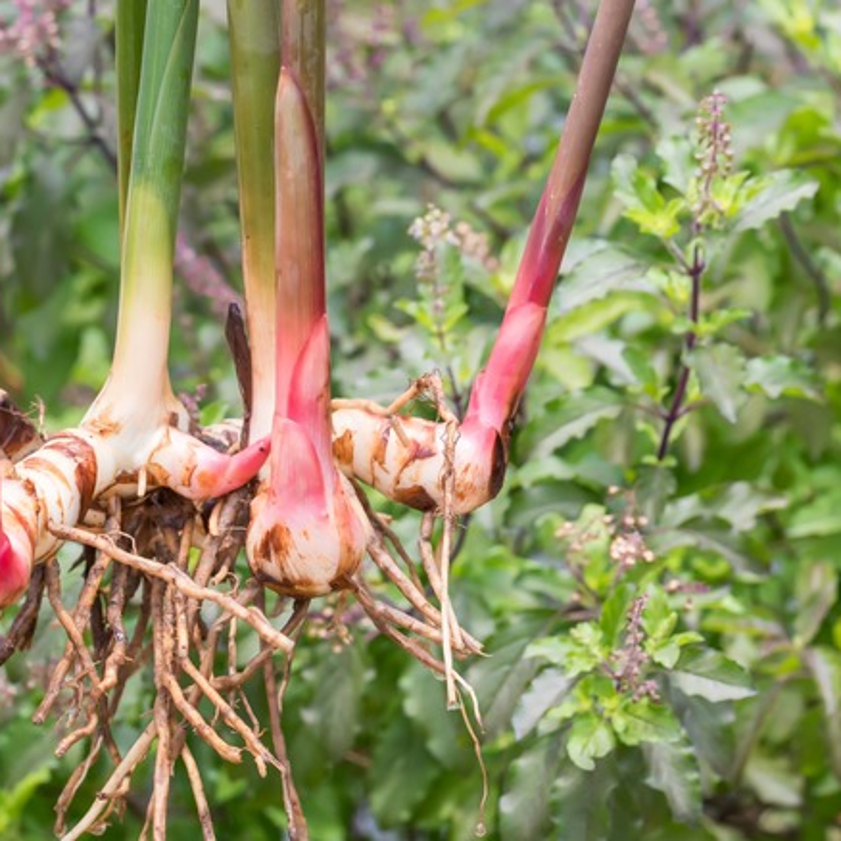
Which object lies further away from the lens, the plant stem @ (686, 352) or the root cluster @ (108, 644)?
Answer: the plant stem
